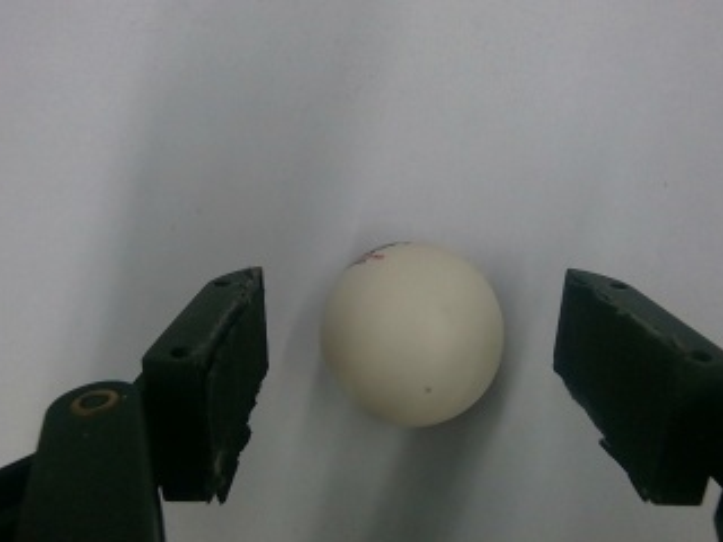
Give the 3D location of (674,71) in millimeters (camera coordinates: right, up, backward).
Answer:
(80, 51, -122)

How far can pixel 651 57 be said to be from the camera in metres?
0.124

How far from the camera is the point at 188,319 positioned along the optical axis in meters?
0.078

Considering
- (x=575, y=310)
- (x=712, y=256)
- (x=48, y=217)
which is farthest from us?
(x=48, y=217)

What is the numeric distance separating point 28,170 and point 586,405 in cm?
16.6

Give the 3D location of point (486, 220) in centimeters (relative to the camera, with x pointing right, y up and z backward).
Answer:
(3.3, 1.4, -13.0)

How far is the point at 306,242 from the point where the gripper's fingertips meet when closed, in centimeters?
4.0

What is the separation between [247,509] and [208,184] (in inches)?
3.67

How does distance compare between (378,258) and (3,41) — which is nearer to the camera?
(378,258)

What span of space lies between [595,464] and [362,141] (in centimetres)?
10.5

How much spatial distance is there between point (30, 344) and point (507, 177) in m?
0.149

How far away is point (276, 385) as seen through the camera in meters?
0.138

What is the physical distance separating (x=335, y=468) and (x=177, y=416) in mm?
78

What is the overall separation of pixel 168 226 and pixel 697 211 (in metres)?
0.143

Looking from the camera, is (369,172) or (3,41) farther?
(3,41)

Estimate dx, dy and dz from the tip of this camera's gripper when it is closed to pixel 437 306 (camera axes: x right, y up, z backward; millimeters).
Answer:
(3, 1, 18)

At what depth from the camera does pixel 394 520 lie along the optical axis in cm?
13.2

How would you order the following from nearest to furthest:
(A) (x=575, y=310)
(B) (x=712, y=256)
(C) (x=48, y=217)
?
(A) (x=575, y=310) → (B) (x=712, y=256) → (C) (x=48, y=217)

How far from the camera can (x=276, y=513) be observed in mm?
137

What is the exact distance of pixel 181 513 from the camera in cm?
14.1

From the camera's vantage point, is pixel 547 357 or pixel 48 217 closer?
pixel 547 357

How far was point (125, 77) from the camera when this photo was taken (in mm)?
147

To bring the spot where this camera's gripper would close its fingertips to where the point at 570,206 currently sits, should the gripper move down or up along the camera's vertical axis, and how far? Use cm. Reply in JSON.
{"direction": "up", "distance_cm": 2.4}

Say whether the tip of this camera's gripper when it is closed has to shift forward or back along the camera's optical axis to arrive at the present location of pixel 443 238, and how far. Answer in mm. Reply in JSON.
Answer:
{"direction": "forward", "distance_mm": 19}

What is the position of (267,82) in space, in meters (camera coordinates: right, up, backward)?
(-0.027, 0.054, -0.140)

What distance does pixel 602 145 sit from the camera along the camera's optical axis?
0.125m

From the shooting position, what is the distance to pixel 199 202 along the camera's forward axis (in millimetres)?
142
